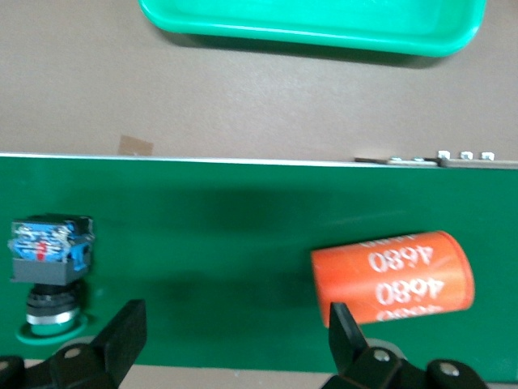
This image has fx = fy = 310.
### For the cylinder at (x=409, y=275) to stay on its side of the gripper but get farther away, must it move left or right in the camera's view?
Right

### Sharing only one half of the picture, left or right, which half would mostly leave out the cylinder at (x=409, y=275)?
Left

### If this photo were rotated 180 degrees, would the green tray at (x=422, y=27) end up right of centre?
No

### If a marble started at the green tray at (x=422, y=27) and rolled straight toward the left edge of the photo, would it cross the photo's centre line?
Yes

